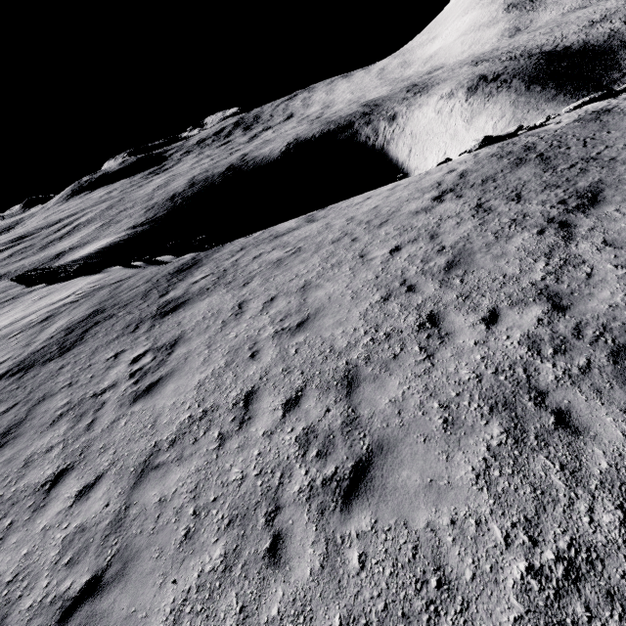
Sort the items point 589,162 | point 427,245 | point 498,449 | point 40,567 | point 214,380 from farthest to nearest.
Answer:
point 589,162, point 427,245, point 214,380, point 40,567, point 498,449

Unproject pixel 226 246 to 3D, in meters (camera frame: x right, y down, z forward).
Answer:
(-4.35, -3.32, 15.73)

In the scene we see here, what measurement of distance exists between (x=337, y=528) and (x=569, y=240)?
777cm

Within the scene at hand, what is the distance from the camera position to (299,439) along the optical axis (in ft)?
17.1

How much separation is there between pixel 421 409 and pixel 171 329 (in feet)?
26.5

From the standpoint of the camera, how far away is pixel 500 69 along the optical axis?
7056 cm

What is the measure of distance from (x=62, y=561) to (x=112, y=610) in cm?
149

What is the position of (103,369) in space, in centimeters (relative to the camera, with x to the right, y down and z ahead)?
(-624, 167, 931)

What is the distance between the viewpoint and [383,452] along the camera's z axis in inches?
180

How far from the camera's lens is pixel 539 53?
73875 mm

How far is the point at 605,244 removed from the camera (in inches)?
262

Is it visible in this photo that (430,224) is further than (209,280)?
No

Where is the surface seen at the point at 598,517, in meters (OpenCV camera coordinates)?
(2.99, 2.15, 3.28)

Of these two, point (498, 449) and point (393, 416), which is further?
point (393, 416)

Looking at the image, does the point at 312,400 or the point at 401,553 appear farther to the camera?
the point at 312,400

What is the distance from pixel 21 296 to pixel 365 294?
2683 cm

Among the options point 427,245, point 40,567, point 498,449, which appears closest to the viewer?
point 498,449

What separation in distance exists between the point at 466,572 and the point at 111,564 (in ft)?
15.7

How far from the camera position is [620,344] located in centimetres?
474

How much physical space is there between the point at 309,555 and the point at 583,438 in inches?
145

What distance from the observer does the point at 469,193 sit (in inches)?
438

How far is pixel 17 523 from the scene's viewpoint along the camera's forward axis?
18.6 ft

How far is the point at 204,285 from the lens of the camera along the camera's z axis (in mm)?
12141
